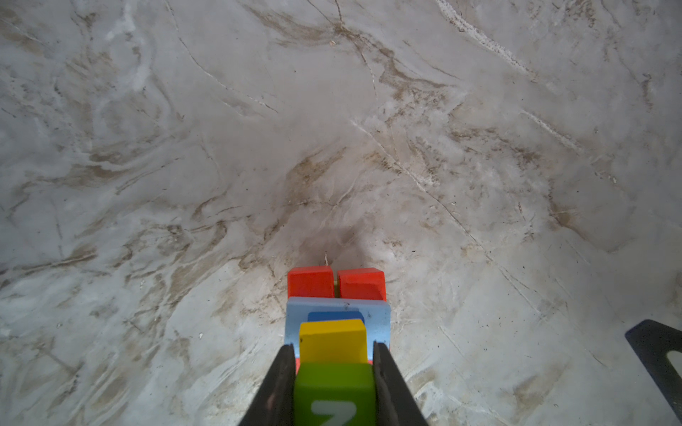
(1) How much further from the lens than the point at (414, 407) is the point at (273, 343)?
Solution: 129 millimetres
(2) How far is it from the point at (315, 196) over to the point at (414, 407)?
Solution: 160 millimetres
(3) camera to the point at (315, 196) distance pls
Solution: 203 millimetres
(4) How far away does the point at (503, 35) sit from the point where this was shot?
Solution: 227 millimetres
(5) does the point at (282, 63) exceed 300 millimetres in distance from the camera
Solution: no
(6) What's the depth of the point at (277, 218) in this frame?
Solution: 199 millimetres
